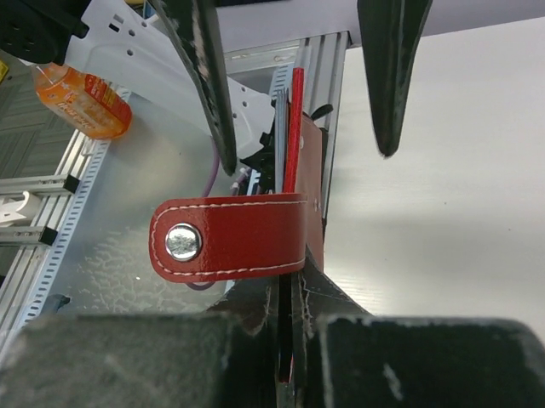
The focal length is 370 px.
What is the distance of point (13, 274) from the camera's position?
685mm

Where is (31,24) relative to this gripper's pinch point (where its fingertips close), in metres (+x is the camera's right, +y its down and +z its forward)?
(-0.193, -0.157, 0.145)

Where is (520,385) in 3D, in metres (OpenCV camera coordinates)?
(0.021, 0.015, 0.029)

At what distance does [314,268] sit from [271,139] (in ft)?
1.018

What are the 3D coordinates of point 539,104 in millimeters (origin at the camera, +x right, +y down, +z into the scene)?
(343, -127, 452)

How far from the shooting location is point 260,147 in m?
0.402

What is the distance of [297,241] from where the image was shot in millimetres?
96

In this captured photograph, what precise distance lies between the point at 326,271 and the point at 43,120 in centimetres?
257.0

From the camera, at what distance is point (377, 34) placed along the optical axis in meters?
0.132

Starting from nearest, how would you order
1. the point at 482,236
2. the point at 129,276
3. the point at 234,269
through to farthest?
the point at 234,269, the point at 482,236, the point at 129,276

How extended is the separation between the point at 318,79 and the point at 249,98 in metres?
0.260

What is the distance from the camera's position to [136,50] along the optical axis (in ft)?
1.085

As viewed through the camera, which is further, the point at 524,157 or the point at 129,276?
the point at 129,276

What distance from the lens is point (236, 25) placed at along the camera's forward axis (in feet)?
2.237

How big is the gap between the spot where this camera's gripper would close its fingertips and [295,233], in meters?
0.055

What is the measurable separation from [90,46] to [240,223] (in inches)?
11.98

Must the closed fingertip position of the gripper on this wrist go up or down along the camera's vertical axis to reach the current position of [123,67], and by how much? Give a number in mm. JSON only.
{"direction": "up", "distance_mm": 139}

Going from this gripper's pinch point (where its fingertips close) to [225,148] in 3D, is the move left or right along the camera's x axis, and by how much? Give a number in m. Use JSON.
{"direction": "left", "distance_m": 0.024}

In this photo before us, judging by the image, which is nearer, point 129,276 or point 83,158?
point 129,276

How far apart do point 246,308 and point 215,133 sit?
0.260 ft

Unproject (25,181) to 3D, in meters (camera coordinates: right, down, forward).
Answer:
(-0.497, -0.046, 0.766)

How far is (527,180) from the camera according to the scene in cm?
41.9

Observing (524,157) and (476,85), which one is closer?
(524,157)

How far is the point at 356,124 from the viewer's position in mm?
548

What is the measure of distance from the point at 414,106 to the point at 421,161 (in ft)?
0.312

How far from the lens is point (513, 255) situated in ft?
1.281

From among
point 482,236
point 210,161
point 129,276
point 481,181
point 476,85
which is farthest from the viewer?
point 210,161
